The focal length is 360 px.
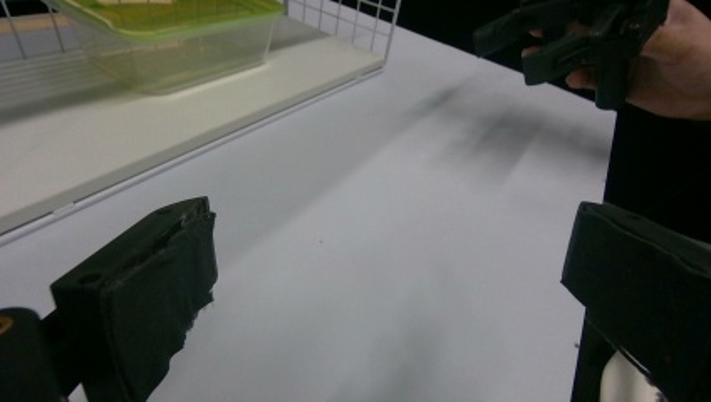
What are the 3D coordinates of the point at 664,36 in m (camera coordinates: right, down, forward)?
(0.238, -0.126, 0.276)

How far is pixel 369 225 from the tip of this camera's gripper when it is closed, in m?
0.11

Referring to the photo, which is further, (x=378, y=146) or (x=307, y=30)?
(x=307, y=30)

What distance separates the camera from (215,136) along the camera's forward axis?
0.829 feet

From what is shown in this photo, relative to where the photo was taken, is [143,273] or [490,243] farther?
[490,243]

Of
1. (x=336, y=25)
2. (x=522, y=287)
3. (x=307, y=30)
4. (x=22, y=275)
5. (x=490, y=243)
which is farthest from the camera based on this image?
(x=336, y=25)

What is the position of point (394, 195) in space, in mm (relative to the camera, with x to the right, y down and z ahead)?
(28, -4, 252)

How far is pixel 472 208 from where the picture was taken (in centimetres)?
25.5

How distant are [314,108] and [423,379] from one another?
9.53 inches

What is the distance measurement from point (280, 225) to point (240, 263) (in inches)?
1.37

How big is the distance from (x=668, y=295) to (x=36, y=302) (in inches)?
8.31

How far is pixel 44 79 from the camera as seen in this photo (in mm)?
255

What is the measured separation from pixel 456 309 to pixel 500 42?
0.840ft

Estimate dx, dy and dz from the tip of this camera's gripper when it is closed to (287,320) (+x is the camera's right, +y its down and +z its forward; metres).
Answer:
(-0.041, 0.049, 0.054)

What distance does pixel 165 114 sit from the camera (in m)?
0.25

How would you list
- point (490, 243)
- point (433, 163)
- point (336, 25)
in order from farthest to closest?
point (336, 25)
point (433, 163)
point (490, 243)

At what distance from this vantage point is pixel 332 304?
177mm

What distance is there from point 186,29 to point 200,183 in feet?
0.35

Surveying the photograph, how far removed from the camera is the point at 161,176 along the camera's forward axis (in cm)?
22.4

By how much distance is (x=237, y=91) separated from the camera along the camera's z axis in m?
0.29

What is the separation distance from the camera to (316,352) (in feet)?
0.52

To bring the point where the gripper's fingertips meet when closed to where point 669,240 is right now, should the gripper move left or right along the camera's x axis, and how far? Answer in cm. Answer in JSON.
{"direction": "right", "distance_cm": 5.2}

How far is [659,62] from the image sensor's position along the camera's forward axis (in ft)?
0.98

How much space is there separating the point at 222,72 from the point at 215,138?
80mm

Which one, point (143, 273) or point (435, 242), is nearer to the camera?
point (143, 273)

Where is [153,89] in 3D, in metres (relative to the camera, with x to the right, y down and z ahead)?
(-0.144, -0.080, 0.259)

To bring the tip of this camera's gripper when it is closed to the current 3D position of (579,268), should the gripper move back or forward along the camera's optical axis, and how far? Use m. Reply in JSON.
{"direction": "back", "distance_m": 0.025}
